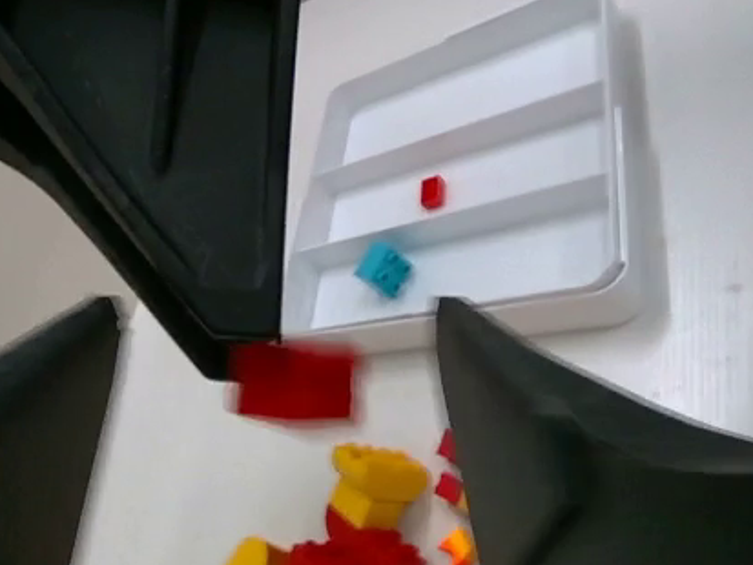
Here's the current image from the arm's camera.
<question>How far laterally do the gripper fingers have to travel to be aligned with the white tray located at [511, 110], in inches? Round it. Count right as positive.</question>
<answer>6</answer>
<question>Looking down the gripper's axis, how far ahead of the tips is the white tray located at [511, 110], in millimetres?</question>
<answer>326</answer>
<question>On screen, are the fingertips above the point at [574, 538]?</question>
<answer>yes</answer>
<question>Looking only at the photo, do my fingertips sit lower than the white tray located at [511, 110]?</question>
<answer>yes</answer>
